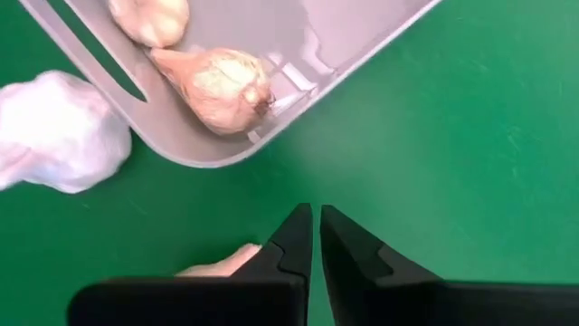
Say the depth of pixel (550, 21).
Around 18.3 centimeters.
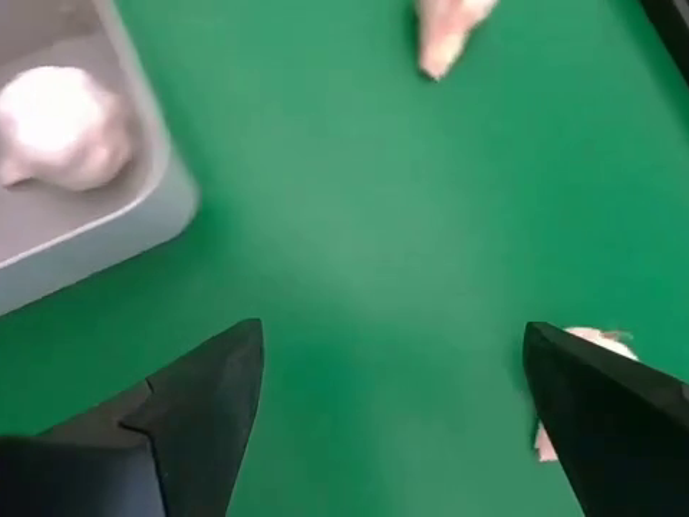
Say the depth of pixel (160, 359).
Around 23.9 centimeters.
